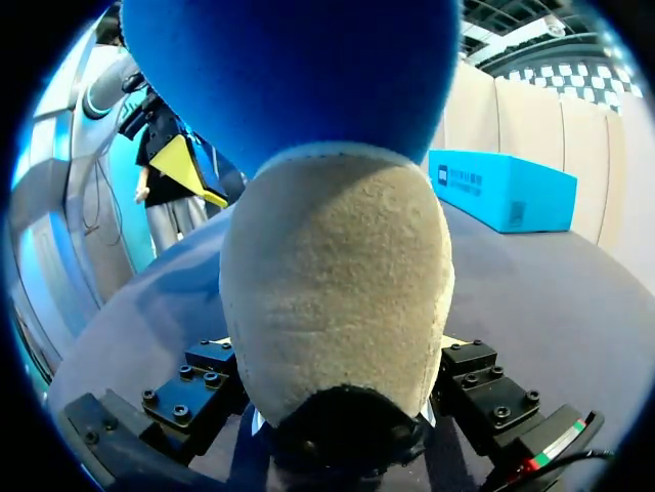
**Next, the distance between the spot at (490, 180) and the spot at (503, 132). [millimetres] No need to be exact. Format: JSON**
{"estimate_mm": 2062}

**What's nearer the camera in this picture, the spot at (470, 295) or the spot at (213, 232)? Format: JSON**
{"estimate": "spot at (470, 295)"}

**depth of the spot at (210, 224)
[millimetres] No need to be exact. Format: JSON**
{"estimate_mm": 455}

